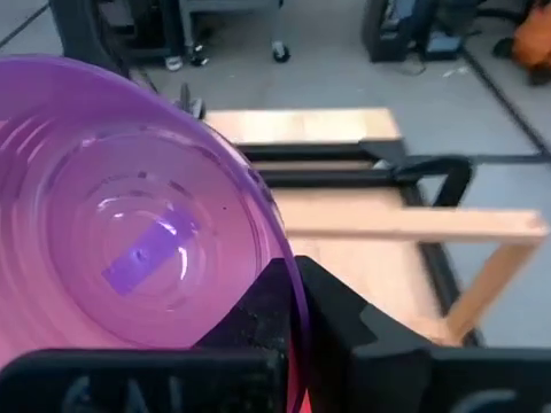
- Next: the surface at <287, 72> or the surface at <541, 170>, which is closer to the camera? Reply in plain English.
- Checking the surface at <287, 72> against the surface at <541, 170>, the one with less depth is the surface at <541, 170>.
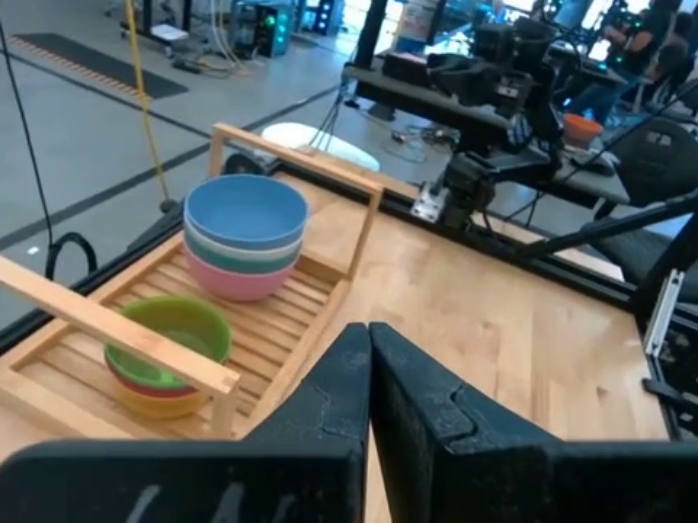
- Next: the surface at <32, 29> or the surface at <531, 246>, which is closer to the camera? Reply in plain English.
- Checking the surface at <32, 29> against the surface at <531, 246>, the one with less depth is the surface at <531, 246>.
